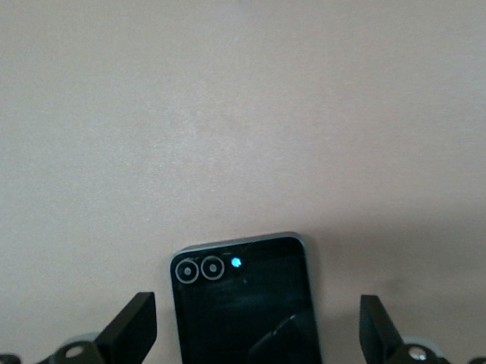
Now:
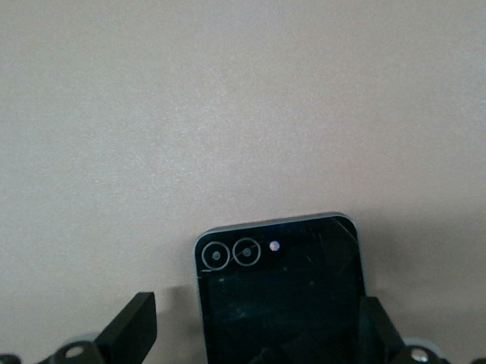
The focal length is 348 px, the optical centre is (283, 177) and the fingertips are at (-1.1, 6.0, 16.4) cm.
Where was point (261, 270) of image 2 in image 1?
[225, 282]
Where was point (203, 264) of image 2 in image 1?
[176, 278]
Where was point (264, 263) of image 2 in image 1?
[227, 277]
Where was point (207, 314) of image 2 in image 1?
[181, 319]
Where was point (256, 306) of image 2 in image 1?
[222, 312]
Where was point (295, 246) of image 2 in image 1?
[253, 262]
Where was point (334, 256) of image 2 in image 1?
[288, 268]
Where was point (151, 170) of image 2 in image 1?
[138, 187]
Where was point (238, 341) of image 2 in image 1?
[208, 342]
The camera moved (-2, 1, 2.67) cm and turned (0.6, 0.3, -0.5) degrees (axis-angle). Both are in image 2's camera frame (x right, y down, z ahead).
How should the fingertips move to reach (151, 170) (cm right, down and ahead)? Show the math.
Same point in image 1: (138, 187)
Lens distortion: small
Without the rotation = (138, 187) rotated by (-0.6, -0.3, 0.5) degrees = (136, 189)
Parallax in y = 189 − 170 = 19 px
Pixels from centre = 189 − 177 = 12 px
Depth = (focal length × move down − pixels from centre × move ahead) ÷ parallax = (348 × 1 − 12 × 2.67) ÷ 19 = (348 − 32.04) ÷ 19 = 315.96 ÷ 19 = 16.6 cm
Right of the camera = (x − centre x) × depth ÷ focal length = (151 − 283) × 16.6 ÷ 348 = -6.3 cm
Down from the camera = (y − centre y) × depth ÷ focal length = (170 − 177) × 16.6 ÷ 348 = -0.3 cm
Offset = (right, down, depth) − fingertips = (-6.3, -0.3, 16.6) − (-1.1, 6.0, 16.4) = (-5.2, -6.3, 0.2) cm
Would closing now pinch that exact spot? no
